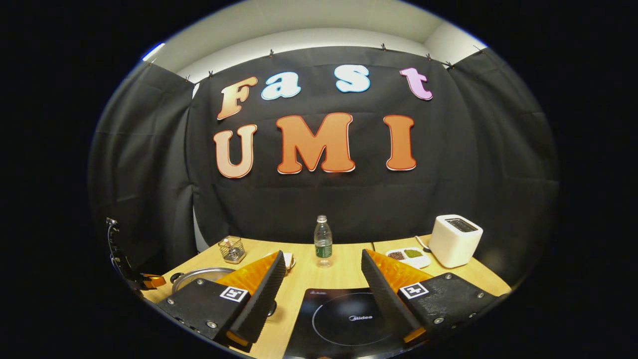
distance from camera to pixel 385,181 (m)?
0.692 m
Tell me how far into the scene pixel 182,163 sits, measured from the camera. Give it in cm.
77.8 cm
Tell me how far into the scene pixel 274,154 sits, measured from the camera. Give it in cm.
75.1 cm
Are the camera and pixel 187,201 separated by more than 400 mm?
yes
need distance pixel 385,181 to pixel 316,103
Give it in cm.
52.1 cm
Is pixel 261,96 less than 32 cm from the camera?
no
